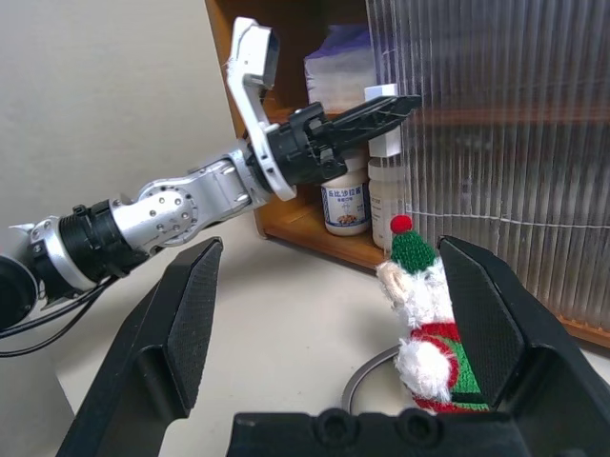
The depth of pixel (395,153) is 324 millimetres.
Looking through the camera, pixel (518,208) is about 277 millimetres away.
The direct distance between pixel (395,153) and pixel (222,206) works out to 154 millimetres.
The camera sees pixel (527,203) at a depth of 272 millimetres.
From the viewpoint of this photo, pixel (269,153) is 283 millimetres away.
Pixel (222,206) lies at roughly 309 millimetres from the camera.
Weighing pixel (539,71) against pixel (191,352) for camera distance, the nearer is pixel (191,352).
